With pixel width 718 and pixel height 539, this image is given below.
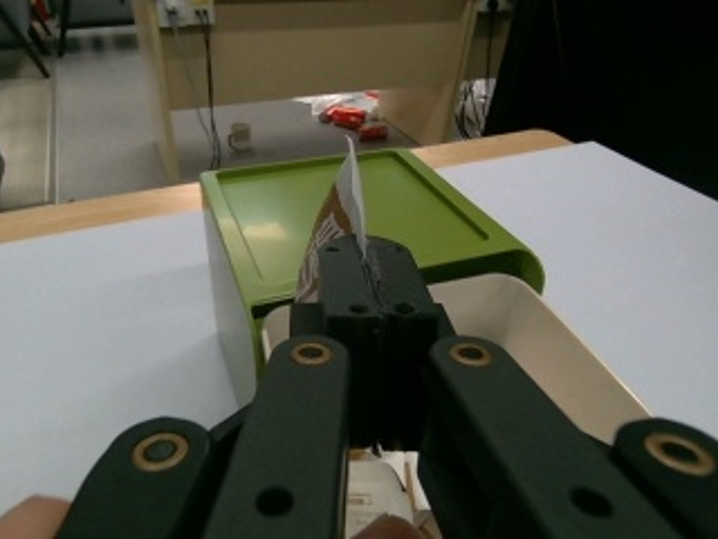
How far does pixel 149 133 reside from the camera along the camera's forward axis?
2110mm

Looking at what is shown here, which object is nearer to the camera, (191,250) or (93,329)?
(93,329)

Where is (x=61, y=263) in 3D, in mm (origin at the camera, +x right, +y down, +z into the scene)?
(-254, -5, 392)

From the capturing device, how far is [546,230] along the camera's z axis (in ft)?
1.644

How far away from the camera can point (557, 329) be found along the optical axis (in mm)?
225

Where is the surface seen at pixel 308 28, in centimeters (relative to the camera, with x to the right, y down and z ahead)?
(-16.6, -78.3, 156.8)

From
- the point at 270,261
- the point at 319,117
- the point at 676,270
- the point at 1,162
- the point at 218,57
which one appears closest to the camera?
the point at 270,261

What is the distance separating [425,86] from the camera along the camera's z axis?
1.890m

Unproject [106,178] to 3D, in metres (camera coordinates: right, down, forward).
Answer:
(-0.959, -0.346, 1.762)

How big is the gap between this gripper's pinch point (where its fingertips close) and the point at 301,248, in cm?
12.1

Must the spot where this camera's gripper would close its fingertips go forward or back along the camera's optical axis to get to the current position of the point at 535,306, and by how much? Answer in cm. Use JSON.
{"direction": "forward", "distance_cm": 12.4}

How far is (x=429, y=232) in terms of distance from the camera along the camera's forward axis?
250mm

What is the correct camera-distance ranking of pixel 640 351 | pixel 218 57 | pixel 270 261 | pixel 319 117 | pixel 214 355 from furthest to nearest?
pixel 319 117 → pixel 218 57 → pixel 640 351 → pixel 214 355 → pixel 270 261

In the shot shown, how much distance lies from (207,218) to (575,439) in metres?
0.249

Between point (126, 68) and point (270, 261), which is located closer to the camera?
point (270, 261)

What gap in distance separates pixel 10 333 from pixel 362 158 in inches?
11.00

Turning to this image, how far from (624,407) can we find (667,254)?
347 mm

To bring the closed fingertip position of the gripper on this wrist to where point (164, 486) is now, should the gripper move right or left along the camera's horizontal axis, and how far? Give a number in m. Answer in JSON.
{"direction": "left", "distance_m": 0.020}

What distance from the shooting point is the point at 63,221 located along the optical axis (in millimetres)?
469

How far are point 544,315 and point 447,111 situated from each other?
6.084 feet

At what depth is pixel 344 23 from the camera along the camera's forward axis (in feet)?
5.293

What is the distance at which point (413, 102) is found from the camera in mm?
2097

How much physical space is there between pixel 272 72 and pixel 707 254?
1.424m

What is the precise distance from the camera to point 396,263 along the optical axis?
0.342 ft

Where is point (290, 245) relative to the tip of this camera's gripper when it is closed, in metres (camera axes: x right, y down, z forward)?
(-0.032, -0.013, 0.119)

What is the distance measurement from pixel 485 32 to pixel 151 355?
192.2cm
